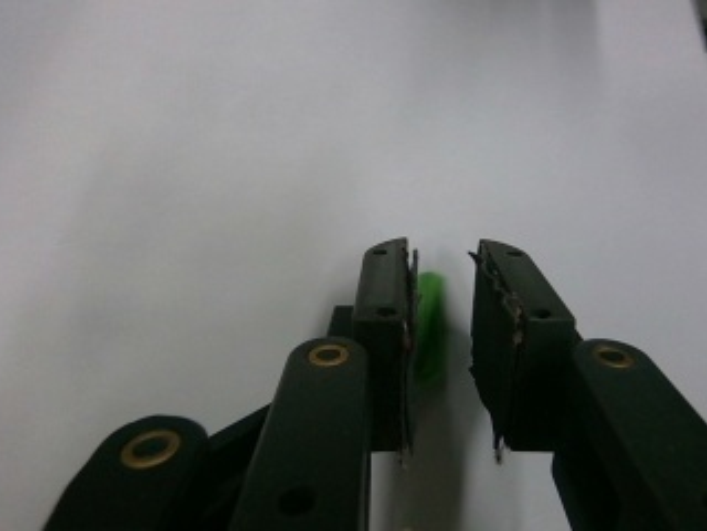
### How far off is the spot at column 438, row 375 from the spot at column 487, row 189 (metres)? Answer in a sentence.
The distance separating the spot at column 487, row 189 and the spot at column 438, row 375 is roughly 0.055 m.

### Compare the spot at column 641, row 394 with the spot at column 487, row 189: which one is closer to the camera? Answer in a sentence.
Out of the spot at column 641, row 394 and the spot at column 487, row 189, closest to the camera is the spot at column 641, row 394.

### Let me know the depth of the spot at column 449, row 171. (in metres) Answer in a sentence.
The spot at column 449, row 171 sits 0.133 m from the camera.

### What distance is the spot at column 575, row 32 from the camera at (metres)? Answer in a sentence.
The camera sees the spot at column 575, row 32 at a depth of 0.162 m.

### Camera distance of the spot at column 438, row 375 (metres)? Answer in a sentence.
Along the camera's viewing axis, the spot at column 438, row 375 is 0.107 m out.

### How far off is the spot at column 476, row 352 from whoever took this picture (metres)? Answer in a sentence.
The depth of the spot at column 476, row 352 is 0.093 m.

